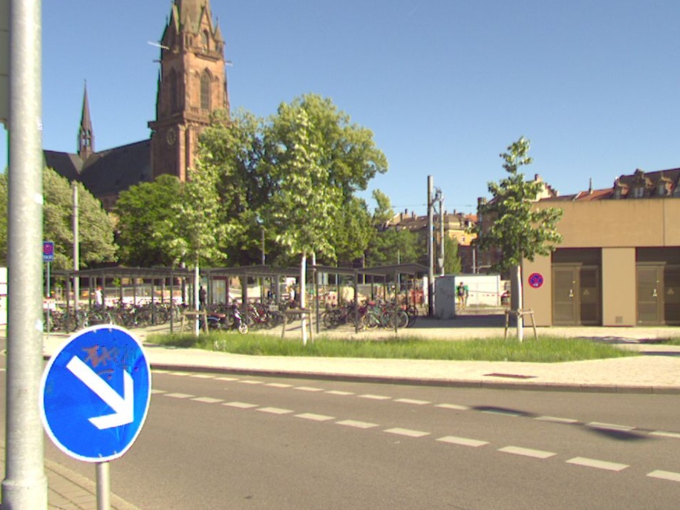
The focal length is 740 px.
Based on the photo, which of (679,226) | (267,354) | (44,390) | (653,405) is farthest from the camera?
(679,226)

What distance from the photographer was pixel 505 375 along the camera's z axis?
12.8 m

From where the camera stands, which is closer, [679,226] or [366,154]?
[679,226]

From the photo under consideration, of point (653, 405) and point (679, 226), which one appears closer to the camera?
point (653, 405)

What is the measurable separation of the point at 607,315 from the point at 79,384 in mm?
19712

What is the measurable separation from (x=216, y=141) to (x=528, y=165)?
58616 mm

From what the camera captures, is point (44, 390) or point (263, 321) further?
point (263, 321)

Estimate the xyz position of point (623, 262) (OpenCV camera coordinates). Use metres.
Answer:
(10.33, 0.25, 26.43)

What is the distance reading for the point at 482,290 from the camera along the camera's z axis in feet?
191

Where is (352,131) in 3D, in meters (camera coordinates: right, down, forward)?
(1.46, -12.21, 75.75)

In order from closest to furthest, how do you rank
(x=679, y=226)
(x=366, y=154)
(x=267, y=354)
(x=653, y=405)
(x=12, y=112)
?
1. (x=12, y=112)
2. (x=653, y=405)
3. (x=267, y=354)
4. (x=679, y=226)
5. (x=366, y=154)

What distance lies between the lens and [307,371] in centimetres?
1345

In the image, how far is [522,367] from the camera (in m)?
14.5

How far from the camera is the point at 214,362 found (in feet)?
51.6

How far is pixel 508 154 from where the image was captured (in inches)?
804

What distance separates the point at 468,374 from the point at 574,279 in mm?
15515

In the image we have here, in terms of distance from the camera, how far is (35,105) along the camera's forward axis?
4.41 metres

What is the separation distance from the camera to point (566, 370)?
13.7 m

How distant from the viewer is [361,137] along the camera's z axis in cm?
7101

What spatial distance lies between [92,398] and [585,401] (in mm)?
6806

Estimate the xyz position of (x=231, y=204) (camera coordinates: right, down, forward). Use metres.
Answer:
(-10.84, -4.92, 75.28)

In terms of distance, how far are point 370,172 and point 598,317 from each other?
158ft

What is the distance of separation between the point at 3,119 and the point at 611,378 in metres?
10.1
